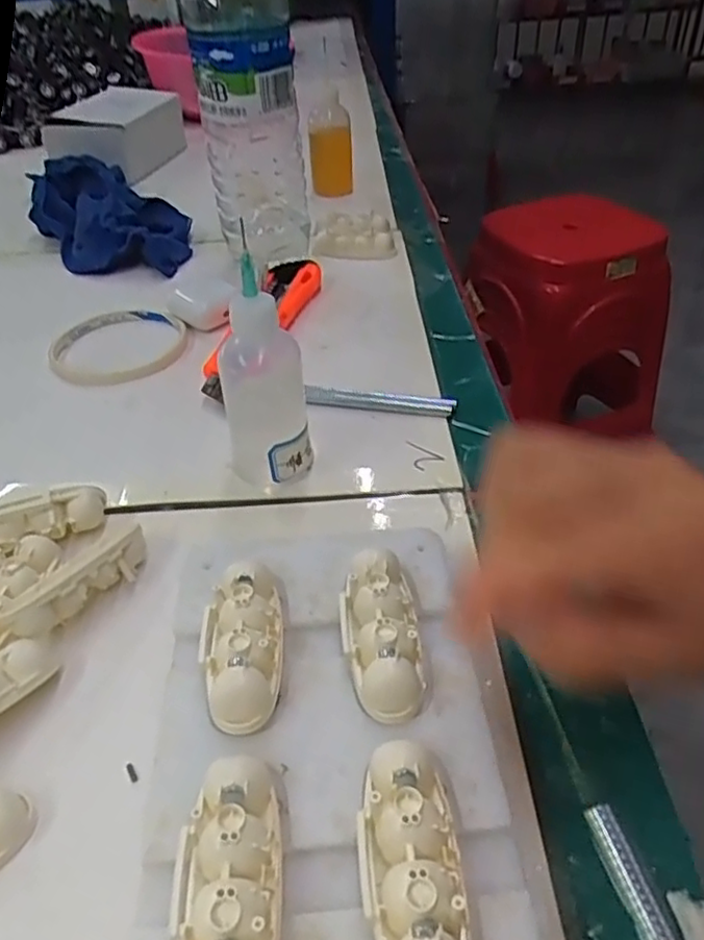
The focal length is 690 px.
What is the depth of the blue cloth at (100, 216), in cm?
55.9
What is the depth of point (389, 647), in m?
0.221
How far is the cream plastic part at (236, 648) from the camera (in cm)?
22.6
